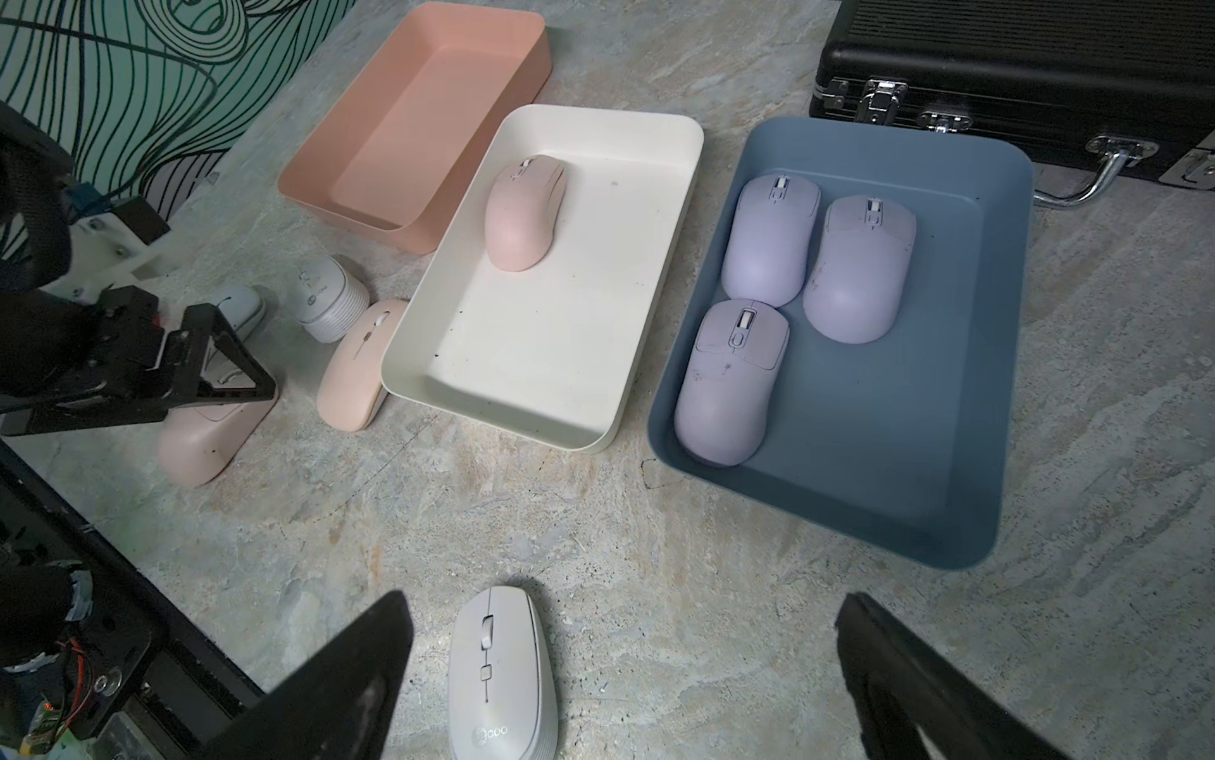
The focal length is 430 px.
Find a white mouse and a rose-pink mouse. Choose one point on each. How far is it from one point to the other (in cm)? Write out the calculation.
White mouse: at (500, 672), depth ≈ 24.2 cm
Rose-pink mouse: at (523, 214), depth ≈ 35.7 cm
Difference across the image ≈ 28.3 cm
Depth difference = 35.7 - 24.2 = 11.5 cm
Straight-line distance = sqrt(difference across the image^2 + depth difference^2) = sqrt(28.3^2 + 11.5^2) = 30.5 cm
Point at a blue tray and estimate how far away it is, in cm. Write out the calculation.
Pixel: (888, 428)
Edges: (817, 523), (866, 125)
Size in pixels = sqrt((866 - 817)^2 + (523 - 125)^2) = 401 px
Actual size ≈ 27.1 cm
Depth = focal length * actual size / size in pixels = 430 * 27.1 / 401 = 29.1 cm
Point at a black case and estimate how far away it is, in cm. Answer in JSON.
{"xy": [1019, 65], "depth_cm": 28.5}
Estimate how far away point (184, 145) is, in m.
0.546
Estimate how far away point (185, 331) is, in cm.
28.3
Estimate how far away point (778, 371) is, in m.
0.279
